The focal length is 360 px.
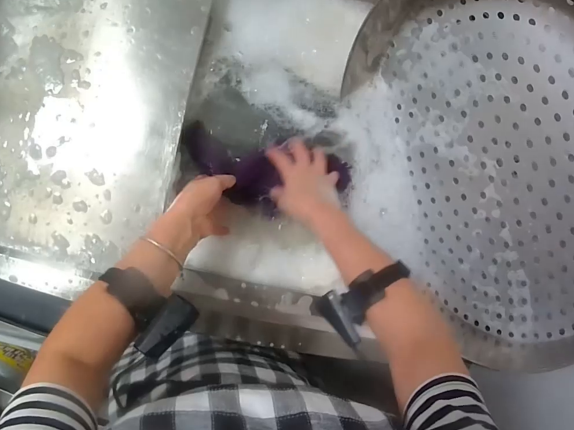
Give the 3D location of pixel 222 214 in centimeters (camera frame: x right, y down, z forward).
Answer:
(-9.8, -0.1, 53.6)

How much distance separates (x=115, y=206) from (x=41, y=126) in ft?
0.57

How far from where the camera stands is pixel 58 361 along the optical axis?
23.9 cm

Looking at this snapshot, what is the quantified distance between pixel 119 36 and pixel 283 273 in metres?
0.44

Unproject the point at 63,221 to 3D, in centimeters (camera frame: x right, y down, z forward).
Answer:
(-31.1, 0.6, 42.9)

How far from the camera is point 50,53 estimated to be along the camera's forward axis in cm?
41.6

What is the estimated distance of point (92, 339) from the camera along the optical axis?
26.1 centimetres

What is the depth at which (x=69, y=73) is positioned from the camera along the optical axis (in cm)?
42.6

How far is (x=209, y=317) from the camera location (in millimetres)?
540

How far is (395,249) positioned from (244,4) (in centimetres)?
47.0

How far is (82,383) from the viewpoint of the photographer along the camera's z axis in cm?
25.0

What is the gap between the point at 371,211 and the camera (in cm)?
57.1

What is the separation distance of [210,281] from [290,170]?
19.1 cm

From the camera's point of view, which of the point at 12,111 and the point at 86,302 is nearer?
the point at 86,302

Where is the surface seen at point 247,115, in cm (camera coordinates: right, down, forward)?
(-5.6, -15.1, 52.4)

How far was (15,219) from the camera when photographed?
1.343 ft

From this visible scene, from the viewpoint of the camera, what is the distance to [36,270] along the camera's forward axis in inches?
16.36

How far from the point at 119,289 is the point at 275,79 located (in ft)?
1.25

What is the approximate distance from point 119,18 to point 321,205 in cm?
41.2
